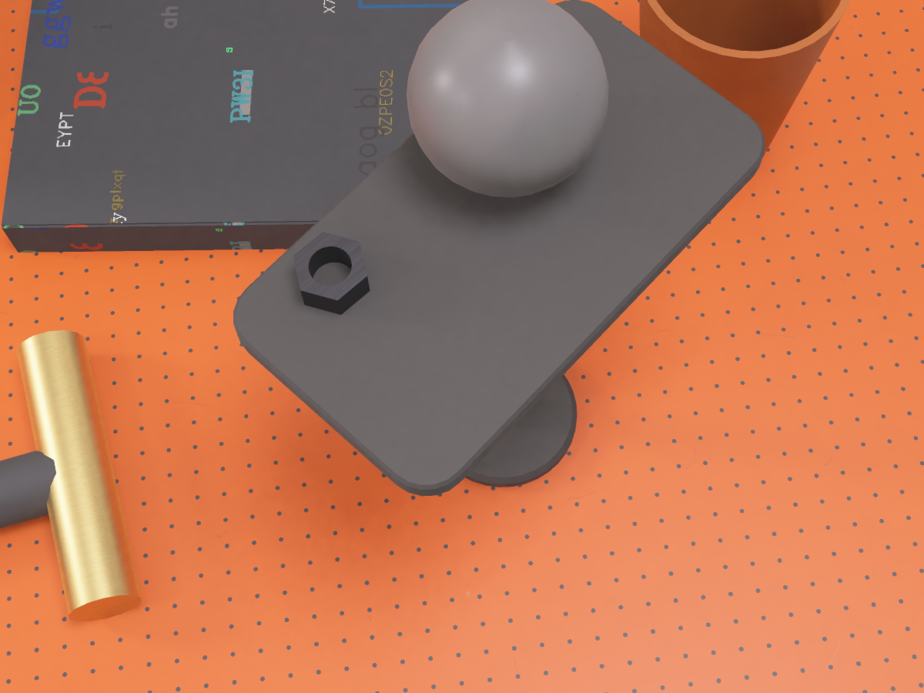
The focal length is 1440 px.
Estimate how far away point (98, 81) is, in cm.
61.0
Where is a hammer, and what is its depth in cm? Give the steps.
Position in the image: (71, 478)
Edges: (22, 341), (83, 621)
Apparent size = √((83 − 22)² + (621 − 341)²) = 287 px
True size ≈ 11.2 cm
Depth = focal length × true size ÷ apparent size = 1440 × 11.2 ÷ 287 = 56.2 cm
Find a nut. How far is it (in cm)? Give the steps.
Position in the image: (323, 256)
Edges: (323, 232), (340, 314)
Apparent size = √((340 − 323)² + (314 − 232)²) = 84 px
True size ≈ 2.4 cm
Depth = focal length × true size ÷ apparent size = 1440 × 2.4 ÷ 84 = 41.1 cm
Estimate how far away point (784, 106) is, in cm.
55.2
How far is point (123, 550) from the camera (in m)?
0.533
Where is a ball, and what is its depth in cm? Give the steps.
Position in the image: (507, 96)
Edges: (406, 98), (607, 98)
Apparent size = 607 − 406 = 201 px
True size ≈ 5.5 cm
Depth = focal length × true size ÷ apparent size = 1440 × 5.5 ÷ 201 = 39.4 cm
